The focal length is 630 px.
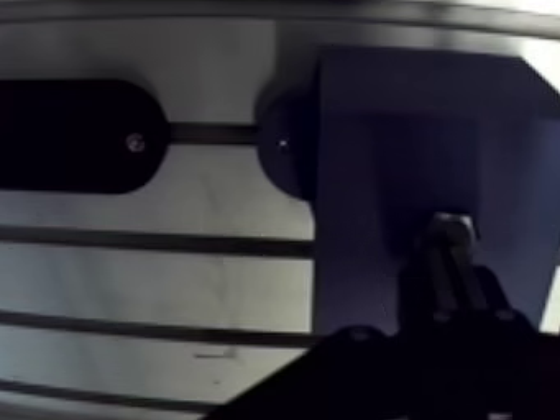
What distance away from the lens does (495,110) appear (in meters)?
0.161

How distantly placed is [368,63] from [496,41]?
5.3 centimetres

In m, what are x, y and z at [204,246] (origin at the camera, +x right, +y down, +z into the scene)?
(-0.032, 0.016, 0.269)

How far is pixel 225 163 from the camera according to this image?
24.5cm

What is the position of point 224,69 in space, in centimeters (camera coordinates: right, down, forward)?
(-2.1, -5.1, 22.7)

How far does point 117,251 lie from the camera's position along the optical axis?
26.9cm

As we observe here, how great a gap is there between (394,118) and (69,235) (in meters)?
0.171

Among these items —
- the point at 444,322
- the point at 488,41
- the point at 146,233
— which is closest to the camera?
the point at 444,322

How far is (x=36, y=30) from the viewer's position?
22.3 centimetres

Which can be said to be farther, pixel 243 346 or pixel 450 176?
pixel 243 346

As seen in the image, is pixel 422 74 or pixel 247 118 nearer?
pixel 422 74

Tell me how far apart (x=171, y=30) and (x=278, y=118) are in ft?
0.168

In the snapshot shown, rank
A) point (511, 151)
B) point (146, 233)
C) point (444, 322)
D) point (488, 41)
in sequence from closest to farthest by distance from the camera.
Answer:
point (444, 322)
point (511, 151)
point (488, 41)
point (146, 233)

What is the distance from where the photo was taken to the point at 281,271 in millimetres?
268

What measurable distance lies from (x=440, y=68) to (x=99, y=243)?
163 mm

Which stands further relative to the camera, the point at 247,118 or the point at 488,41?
the point at 247,118

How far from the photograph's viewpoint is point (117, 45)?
225 mm

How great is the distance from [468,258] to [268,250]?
0.118m

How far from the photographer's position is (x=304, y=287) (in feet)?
0.889

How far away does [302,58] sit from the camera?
223mm

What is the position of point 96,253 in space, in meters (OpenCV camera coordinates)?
(-0.081, 0.019, 0.271)

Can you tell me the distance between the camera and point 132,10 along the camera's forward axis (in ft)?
0.733

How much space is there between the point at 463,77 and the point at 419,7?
4.2cm
